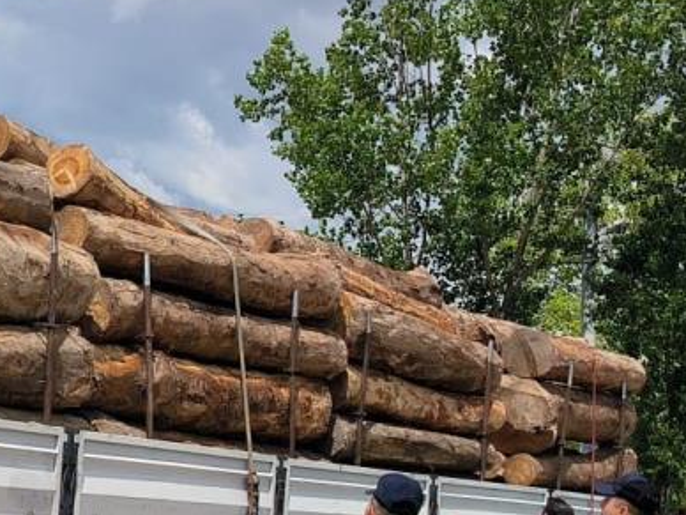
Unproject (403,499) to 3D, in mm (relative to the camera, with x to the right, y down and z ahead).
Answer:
(213, 845, 6255)

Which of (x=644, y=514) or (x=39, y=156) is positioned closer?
(x=644, y=514)

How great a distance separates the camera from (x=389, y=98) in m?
34.2

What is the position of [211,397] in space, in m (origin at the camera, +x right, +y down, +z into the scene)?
(-0.85, 0.90, 11.53)

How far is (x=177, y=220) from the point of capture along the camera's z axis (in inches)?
473

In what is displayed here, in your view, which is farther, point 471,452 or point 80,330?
point 471,452

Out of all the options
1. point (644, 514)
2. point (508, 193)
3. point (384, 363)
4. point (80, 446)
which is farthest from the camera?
point (508, 193)

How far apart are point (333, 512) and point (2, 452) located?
383cm

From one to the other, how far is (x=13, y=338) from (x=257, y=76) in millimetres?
24885

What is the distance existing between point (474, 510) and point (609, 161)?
64.9 feet

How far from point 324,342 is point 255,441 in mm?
932

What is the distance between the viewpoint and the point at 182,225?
12.0 metres

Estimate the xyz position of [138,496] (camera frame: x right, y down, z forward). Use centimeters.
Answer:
(-120, 140, 1044)

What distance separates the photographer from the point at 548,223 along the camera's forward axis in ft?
111

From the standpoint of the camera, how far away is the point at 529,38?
33.2 meters

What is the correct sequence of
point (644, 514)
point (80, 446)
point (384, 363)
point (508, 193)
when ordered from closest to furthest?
point (644, 514), point (80, 446), point (384, 363), point (508, 193)

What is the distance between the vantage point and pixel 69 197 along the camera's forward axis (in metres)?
10.9

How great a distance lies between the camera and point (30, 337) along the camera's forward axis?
983cm

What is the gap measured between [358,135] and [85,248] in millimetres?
22076

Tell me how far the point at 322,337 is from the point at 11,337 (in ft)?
11.7

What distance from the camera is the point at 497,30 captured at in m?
33.3

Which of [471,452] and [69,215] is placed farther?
[471,452]

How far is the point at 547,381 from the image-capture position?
16711 mm
